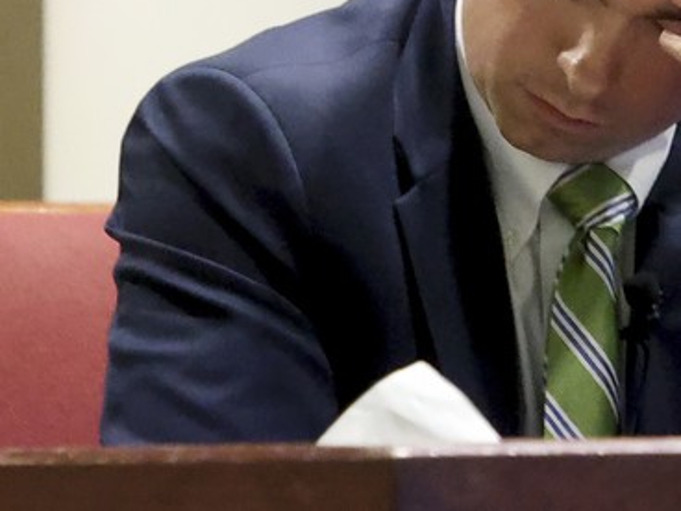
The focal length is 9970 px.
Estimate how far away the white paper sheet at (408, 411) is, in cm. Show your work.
Opposite edges: (319, 438), (501, 437)
Actual size ≈ 8.8 cm
Size in pixels = √((501 - 319)² + (438 - 437)²) = 182 px
Distance = focal length · actual size / size in pixels = 9970 · 8.8 / 182 = 482.1 cm
